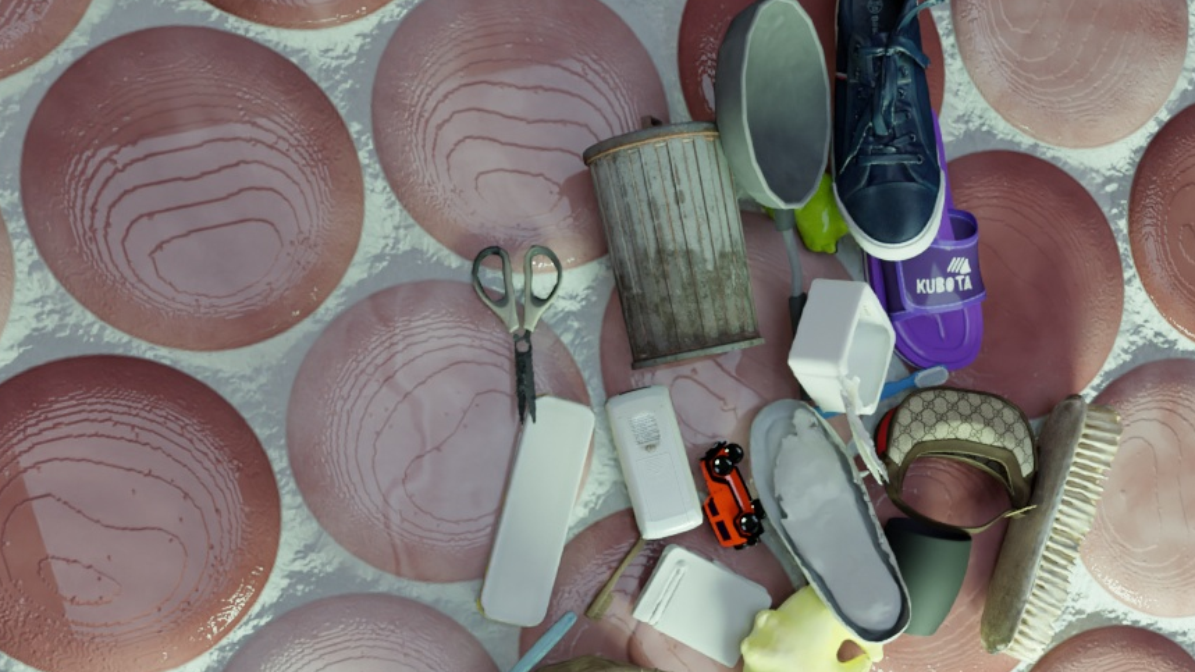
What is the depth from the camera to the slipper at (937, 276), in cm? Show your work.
Edges: (946, 185), (966, 366)
Real size parallel to the image plane ≈ 17.3 cm
Apparent size = sqrt((966 - 946)^2 + (366 - 185)^2) = 182 px
Focal length ≈ 1280 px
Distance from the camera = focal length * real size / apparent size = 1280 * 17.3 / 182 = 121.7 cm
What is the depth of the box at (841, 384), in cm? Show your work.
Edges: (873, 292), (866, 470)
Real size parallel to the image plane ≈ 16.3 cm
Apparent size = sqrt((873 - 866)^2 + (470 - 292)^2) = 178 px
Distance from the camera = focal length * real size / apparent size = 1280 * 16.3 / 178 = 117.2 cm
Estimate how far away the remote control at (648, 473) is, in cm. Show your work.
Edges: (632, 390), (674, 536)
Real size parallel to the image plane ≈ 13.9 cm
Apparent size = sqrt((674 - 632)^2 + (536 - 390)^2) = 152 px
Distance from the camera = focal length * real size / apparent size = 1280 * 13.9 / 152 = 117.1 cm
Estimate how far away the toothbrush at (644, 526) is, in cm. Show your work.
Edges: (581, 611), (700, 496)
Real size parallel to the image plane ≈ 15.3 cm
Apparent size = sqrt((700 - 581)^2 + (611 - 496)^2) = 165 px
Distance from the camera = focal length * real size / apparent size = 1280 * 15.3 / 165 = 118.7 cm
